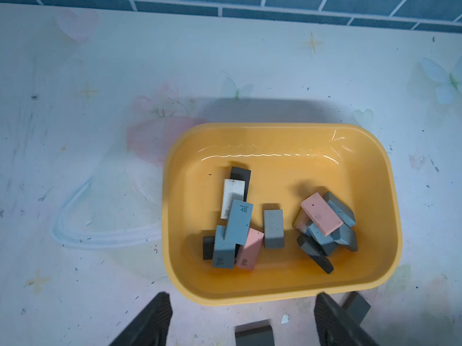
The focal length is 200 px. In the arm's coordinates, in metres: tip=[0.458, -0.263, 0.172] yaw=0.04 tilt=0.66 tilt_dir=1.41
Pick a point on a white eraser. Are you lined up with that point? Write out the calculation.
White eraser: pixel (233, 197)
Spot straight below the gripper: (226, 246)
Gap right in the picture ≈ 0.006 m
Gap up in the picture ≈ 0.052 m
Picture right, in the arm's axes = (cos(yaw), sin(yaw)) = (cos(0.04), sin(0.04)) = (0.999, 0.040)
Picture up, in the arm's axes = (-sin(yaw), cos(yaw)) = (-0.040, 0.999)
Move = gap right * picture right + gap up * picture up = 0.006 * (0.999, 0.040) + 0.052 * (-0.040, 0.999) = (0.004, 0.052) m
Goal = tip + move = (0.458, -0.263) + (0.004, 0.052) = (0.462, -0.211) m
Length of the move = sqrt(0.004^2 + 0.052^2) = 0.052 m
Lined up (within 0.02 m)? 0.052 >= 0.02, so no
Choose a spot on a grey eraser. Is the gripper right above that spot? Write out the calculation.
Grey eraser: pixel (273, 229)
Spot straight below the gripper: (226, 246)
Gap right in the picture ≈ 0.058 m
Gap up in the picture ≈ 0.016 m
Picture right, in the arm's axes = (cos(yaw), sin(yaw)) = (cos(0.04), sin(0.04)) = (0.999, 0.040)
Picture up, in the arm's axes = (-sin(yaw), cos(yaw)) = (-0.040, 0.999)
Move = gap right * picture right + gap up * picture up = 0.058 * (0.999, 0.040) + 0.016 * (-0.040, 0.999) = (0.057, 0.018) m
Goal = tip + move = (0.458, -0.263) + (0.057, 0.018) = (0.515, -0.245) m
Length of the move = sqrt(0.057^2 + 0.018^2) = 0.060 m
Lined up (within 0.02 m)? 0.060 >= 0.02, so no
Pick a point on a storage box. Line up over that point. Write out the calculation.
Storage box: pixel (392, 206)
Spot straight below the gripper: (226, 246)
Gap right in the picture ≈ 0.175 m
Gap up in the picture ≈ 0.041 m
Picture right, in the arm's axes = (cos(yaw), sin(yaw)) = (cos(0.04), sin(0.04)) = (0.999, 0.040)
Picture up, in the arm's axes = (-sin(yaw), cos(yaw)) = (-0.040, 0.999)
Move = gap right * picture right + gap up * picture up = 0.175 * (0.999, 0.040) + 0.041 * (-0.040, 0.999) = (0.173, 0.048) m
Goal = tip + move = (0.458, -0.263) + (0.173, 0.048) = (0.631, -0.215) m
Length of the move = sqrt(0.173^2 + 0.048^2) = 0.180 m
Lined up already (within 0.02 m)? 0.180 >= 0.02, so no
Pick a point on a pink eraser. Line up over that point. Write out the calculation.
Pink eraser: pixel (321, 218)
Spot straight below the gripper: (226, 246)
Gap right in the picture ≈ 0.106 m
Gap up in the picture ≈ 0.029 m
Picture right, in the arm's axes = (cos(yaw), sin(yaw)) = (cos(0.04), sin(0.04)) = (0.999, 0.040)
Picture up, in the arm's axes = (-sin(yaw), cos(yaw)) = (-0.040, 0.999)
Move = gap right * picture right + gap up * picture up = 0.106 * (0.999, 0.040) + 0.029 * (-0.040, 0.999) = (0.105, 0.033) m
Goal = tip + move = (0.458, -0.263) + (0.105, 0.033) = (0.563, -0.230) m
Length of the move = sqrt(0.105^2 + 0.033^2) = 0.110 m
Lined up already (within 0.02 m)? 0.110 >= 0.02, so no
